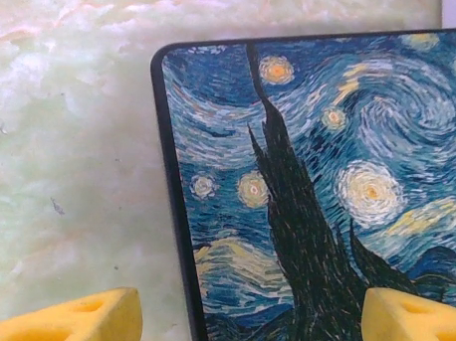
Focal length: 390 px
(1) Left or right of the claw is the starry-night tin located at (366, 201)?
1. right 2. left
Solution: 1
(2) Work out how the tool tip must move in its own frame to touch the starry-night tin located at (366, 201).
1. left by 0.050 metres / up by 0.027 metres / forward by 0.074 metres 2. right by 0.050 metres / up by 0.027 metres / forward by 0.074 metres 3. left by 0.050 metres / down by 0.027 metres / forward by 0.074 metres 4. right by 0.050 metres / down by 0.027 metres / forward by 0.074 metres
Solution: 4
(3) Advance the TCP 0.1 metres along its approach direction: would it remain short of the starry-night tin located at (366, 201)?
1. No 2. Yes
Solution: 1
